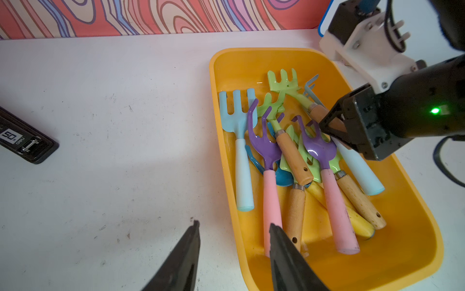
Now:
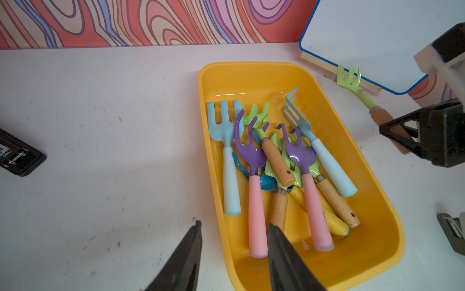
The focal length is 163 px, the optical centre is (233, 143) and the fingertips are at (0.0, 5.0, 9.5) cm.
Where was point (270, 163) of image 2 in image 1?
[285, 158]
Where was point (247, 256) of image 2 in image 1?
[261, 254]
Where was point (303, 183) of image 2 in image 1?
[323, 179]
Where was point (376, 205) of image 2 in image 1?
[408, 206]
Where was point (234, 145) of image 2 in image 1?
[247, 137]
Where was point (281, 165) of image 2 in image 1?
[297, 161]
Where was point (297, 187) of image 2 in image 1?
[315, 183]
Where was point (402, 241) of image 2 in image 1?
[440, 248]
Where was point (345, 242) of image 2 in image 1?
[371, 244]
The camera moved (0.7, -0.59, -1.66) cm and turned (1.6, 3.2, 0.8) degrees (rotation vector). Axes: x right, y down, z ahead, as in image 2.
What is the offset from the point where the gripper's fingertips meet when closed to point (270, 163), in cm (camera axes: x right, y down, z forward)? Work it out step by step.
Match in image 1: (285, 158)
Lens distortion: small
Corrected for the turn = (285, 158) rotated by (-1.6, -3.2, -0.8) degrees = (276, 162)
Parallax in x = 276 − 270 = 6 px, too small to triangulate
Depth ≈ 28.3 cm
Right of the camera ≈ 6.5 cm
Down from the camera ≈ 3.3 cm
From the fingertips = (right, down, depth) − fingertips = (6.5, 3.3, 28.3) − (0.0, 5.0, 9.5) = (6.5, -1.7, 18.8) cm
If I closed now, would that point be between the fingertips? no
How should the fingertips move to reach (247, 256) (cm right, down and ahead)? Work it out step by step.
Match in image 1: (261, 254)
Lens distortion: small
Corrected for the turn = (261, 254) rotated by (-1.6, -3.2, -0.8) degrees = (254, 259)
Parallax in x = 254 − 247 = 7 px, too small to triangulate
Depth ≈ 23.3 cm
Right of the camera ≈ 2.1 cm
Down from the camera ≈ 15.2 cm
From the fingertips = (right, down, depth) − fingertips = (2.1, 15.2, 23.3) − (0.0, 5.0, 9.5) = (2.1, 10.2, 13.8) cm
If I closed now, would that point be between the fingertips? no
